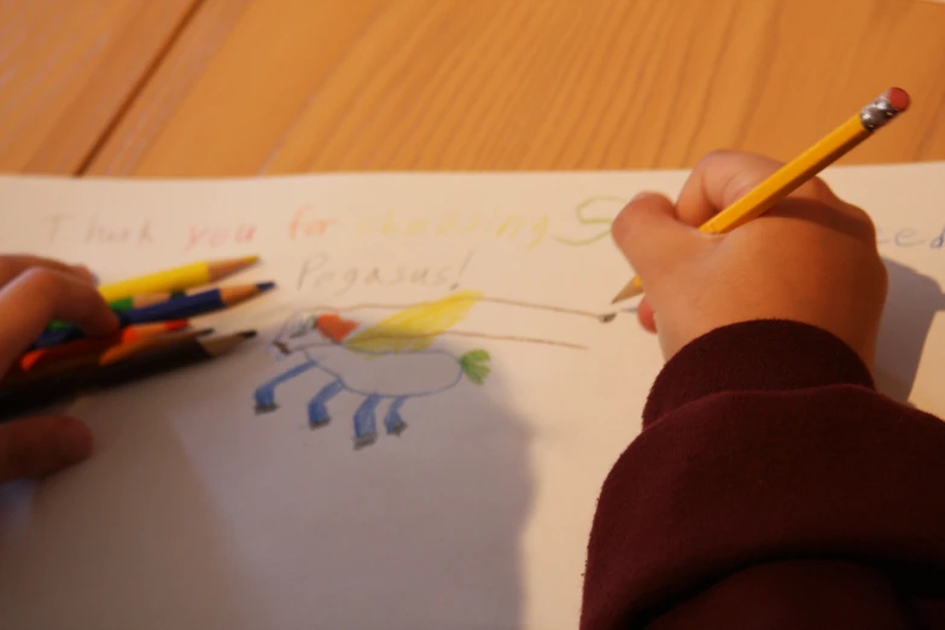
(1) Please work out how wide the orange colored pencil at [97, 343] is. (in cm) Number only.
Solution: 0.6
(2) Can I get the width of the blue colored pencil at [167, 311] (cm)? Number only.
Solution: 0.8
